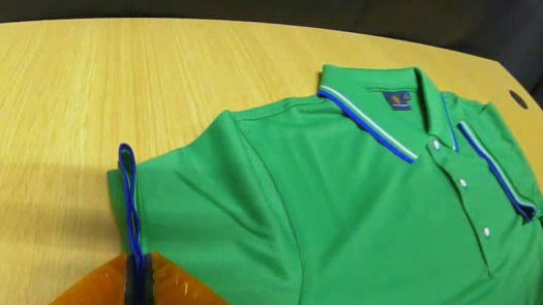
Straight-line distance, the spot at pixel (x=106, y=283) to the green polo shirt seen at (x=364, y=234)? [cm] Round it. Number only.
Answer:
14
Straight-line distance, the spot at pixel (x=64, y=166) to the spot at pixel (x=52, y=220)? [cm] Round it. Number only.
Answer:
4
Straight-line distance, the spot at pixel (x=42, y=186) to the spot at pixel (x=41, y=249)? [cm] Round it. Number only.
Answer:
4
